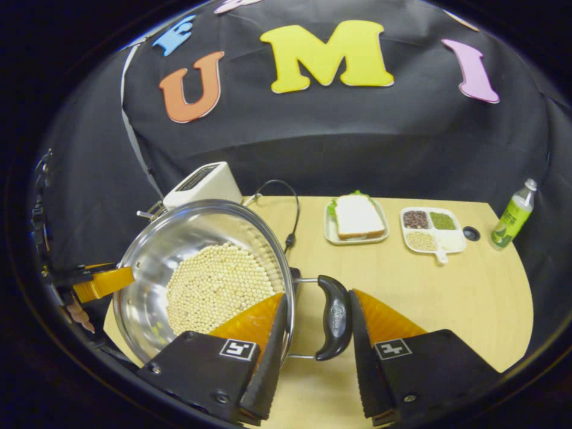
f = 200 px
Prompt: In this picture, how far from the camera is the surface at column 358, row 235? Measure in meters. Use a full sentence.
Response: The camera is separated from the surface at column 358, row 235 by 0.401 m.

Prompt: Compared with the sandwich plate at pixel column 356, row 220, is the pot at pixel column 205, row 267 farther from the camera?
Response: No.

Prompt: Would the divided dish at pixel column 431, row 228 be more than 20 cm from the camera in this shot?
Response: Yes.

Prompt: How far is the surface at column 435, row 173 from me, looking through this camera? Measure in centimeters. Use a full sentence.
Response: Looking through the camera, the surface at column 435, row 173 is about 51.2 cm away.

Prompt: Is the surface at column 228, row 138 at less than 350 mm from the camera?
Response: No.

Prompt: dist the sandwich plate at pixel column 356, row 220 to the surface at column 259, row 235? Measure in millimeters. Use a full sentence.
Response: The 3D distance between the sandwich plate at pixel column 356, row 220 and the surface at column 259, row 235 comes to 283 mm.

